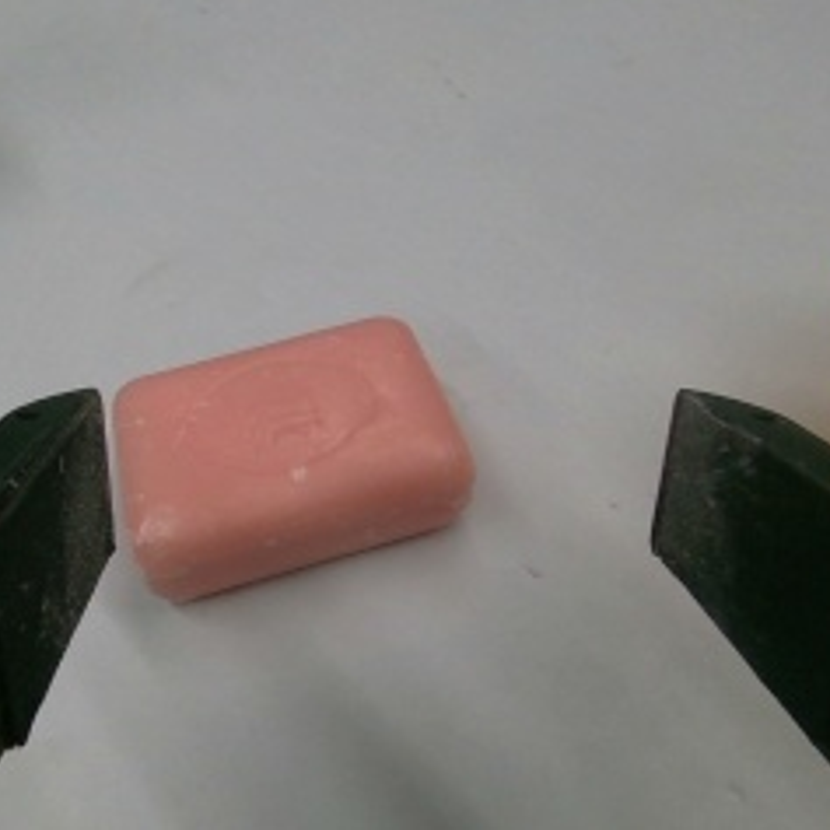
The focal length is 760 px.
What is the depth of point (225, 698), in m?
0.161
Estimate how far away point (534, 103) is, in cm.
29.9
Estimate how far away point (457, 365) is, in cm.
21.6
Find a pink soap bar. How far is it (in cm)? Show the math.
Location: (288, 453)
Opposite edges: (256, 347), (319, 563)
Span in pixels = sqrt((319 - 256)^2 + (563 - 347)^2) = 225 px
Real span ≈ 5.4 cm
Distance = focal length * real span / span in pixels = 760 * 5.4 / 225 = 18.2 cm
